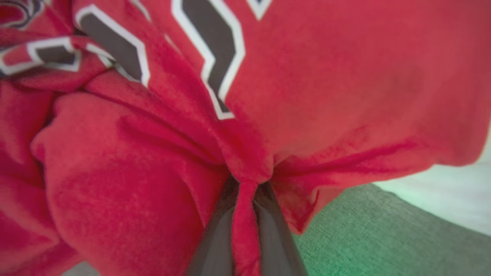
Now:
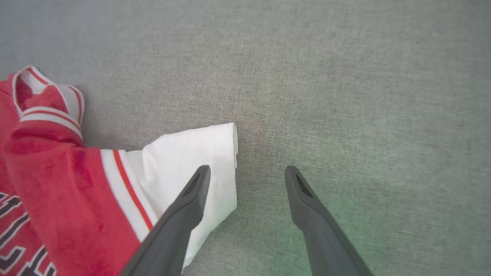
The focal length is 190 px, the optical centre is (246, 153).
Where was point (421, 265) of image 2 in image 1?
out of view
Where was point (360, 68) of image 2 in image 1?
out of view
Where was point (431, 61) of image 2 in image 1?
out of view
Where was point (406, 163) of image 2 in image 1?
out of view
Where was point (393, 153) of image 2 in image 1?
out of view
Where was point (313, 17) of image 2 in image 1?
out of view
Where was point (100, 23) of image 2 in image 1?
out of view
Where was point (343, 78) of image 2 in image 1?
out of view
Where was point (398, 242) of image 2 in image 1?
out of view
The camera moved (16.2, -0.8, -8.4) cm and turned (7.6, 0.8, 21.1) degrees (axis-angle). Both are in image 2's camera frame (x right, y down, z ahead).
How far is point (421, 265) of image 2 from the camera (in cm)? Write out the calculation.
In image 1: out of view, so can't triangulate
Depth by eye: about 10.3 cm
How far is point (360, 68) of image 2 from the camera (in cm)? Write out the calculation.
In image 1: out of view, so can't triangulate
Depth by eye: about 12.9 cm
